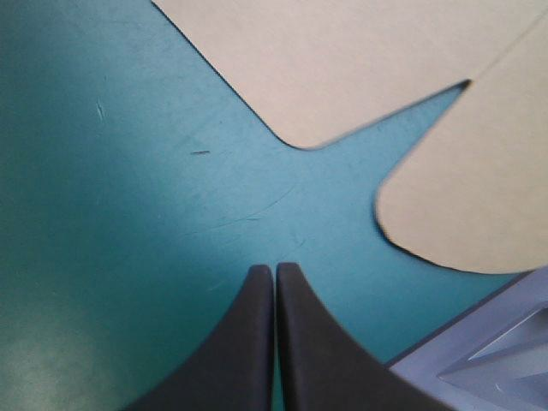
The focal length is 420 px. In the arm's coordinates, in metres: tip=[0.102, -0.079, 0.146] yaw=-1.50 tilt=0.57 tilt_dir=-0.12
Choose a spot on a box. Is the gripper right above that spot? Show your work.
Box: pixel (463, 206)
Where the gripper would land: (255, 285)
Error right in the image ≈ 0.105 m
Error up in the image ≈ 0.035 m
Image right, in the arm's axes = (cos(yaw), sin(yaw)) = (cos(-1.50), sin(-1.50)) = (0.071, -0.997)
Image up, in the arm's axes = (-sin(yaw), cos(yaw)) = (0.997, 0.071)
Move = error right × image right + error up × image up = 0.105 × (0.071, -0.997) + 0.035 × (0.997, 0.071) = (0.042, -0.102) m
Goal = tip + move = (0.102, -0.079) + (0.042, -0.102) = (0.144, -0.181) m
Distance to move = √(0.042² + (-0.102)²) = 0.110 m
Lined up (within 0.02 m)? 0.110 ≥ 0.02, so no
